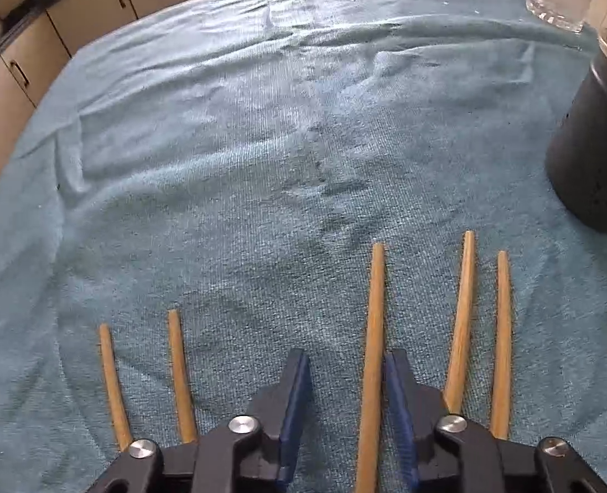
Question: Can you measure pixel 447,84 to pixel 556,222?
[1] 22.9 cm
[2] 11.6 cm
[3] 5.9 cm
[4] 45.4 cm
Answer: 2

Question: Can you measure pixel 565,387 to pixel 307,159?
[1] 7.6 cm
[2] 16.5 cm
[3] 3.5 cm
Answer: 2

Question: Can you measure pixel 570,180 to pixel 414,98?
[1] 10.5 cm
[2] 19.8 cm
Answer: 1

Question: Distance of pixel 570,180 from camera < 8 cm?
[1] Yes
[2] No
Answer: 2

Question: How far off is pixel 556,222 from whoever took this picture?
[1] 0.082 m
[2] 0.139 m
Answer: 2

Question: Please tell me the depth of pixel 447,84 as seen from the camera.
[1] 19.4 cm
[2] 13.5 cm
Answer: 1

